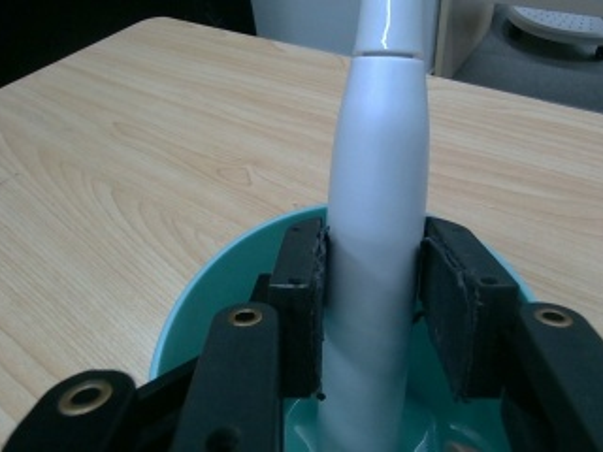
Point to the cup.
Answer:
(191, 319)

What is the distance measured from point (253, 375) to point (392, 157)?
0.05 m

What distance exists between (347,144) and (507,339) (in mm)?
51

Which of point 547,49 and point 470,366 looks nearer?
point 470,366

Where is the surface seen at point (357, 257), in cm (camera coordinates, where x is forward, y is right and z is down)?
(9.1, 1.3, 0.7)

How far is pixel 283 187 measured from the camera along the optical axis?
0.908 ft

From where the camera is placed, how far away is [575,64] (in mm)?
1373

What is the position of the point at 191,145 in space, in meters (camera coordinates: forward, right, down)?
(0.322, -0.083, -0.061)

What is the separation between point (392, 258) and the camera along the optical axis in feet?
0.30

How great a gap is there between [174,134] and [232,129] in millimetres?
47

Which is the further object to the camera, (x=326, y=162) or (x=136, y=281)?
(x=326, y=162)

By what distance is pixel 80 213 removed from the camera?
28.6 cm

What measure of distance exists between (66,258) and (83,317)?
0.162ft

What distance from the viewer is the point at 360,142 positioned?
89 mm

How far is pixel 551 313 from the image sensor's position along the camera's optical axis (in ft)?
0.22

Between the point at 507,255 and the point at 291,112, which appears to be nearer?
the point at 507,255

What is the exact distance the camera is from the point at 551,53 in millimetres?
1443

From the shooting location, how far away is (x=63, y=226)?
10.99 inches
